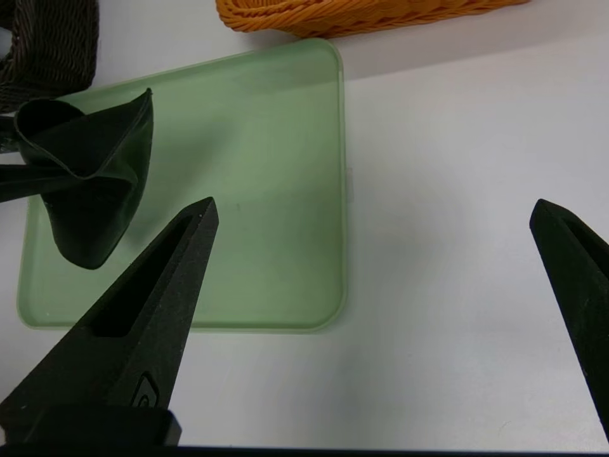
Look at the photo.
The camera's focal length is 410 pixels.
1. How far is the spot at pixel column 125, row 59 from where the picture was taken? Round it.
The spot at pixel column 125, row 59 sits about 0.50 metres away.
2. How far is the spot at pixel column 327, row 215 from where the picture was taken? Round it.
The spot at pixel column 327, row 215 sits about 0.36 metres away.
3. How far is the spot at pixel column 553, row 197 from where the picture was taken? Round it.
The spot at pixel column 553, row 197 sits about 0.29 metres away.
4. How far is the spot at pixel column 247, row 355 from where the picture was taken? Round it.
The spot at pixel column 247, row 355 sits about 0.37 metres away.
